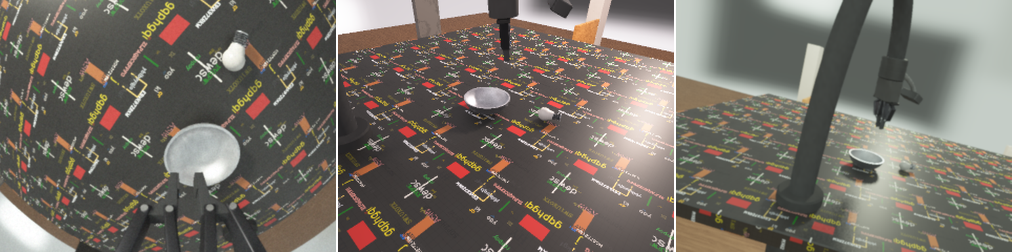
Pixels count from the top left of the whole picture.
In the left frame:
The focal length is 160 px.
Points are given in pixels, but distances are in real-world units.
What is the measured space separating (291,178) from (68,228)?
66.9 cm

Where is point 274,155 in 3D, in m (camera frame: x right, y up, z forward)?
(0.180, -0.050, 0.233)

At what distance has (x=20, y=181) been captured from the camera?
348mm

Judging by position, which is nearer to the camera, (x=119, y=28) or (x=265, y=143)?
(x=119, y=28)

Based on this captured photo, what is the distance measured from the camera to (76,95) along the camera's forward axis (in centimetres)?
21.7

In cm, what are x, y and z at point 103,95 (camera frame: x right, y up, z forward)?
(-9.1, 4.3, 21.5)

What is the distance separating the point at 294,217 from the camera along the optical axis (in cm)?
161.9

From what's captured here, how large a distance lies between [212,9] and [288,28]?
11.0 centimetres

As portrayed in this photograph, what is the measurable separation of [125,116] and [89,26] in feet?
0.45

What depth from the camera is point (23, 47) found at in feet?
0.61

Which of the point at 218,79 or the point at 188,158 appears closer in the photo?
the point at 218,79

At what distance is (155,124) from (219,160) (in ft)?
0.36

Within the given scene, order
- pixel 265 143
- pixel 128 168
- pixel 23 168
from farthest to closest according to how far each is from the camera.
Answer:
pixel 23 168
pixel 128 168
pixel 265 143

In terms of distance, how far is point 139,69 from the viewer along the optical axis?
7.74 inches

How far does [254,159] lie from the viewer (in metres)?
0.24

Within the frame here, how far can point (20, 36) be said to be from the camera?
17.6cm

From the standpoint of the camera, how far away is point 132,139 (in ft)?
0.79
